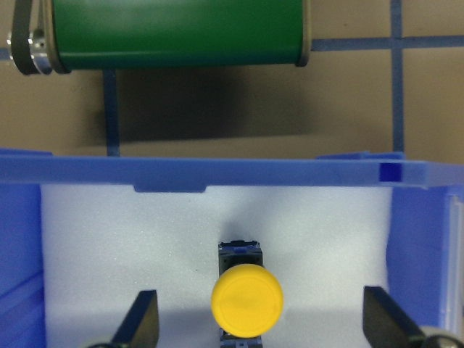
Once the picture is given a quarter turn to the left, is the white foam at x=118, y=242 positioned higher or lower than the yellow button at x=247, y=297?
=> Lower.
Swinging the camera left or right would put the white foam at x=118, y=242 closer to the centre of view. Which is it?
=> Left.
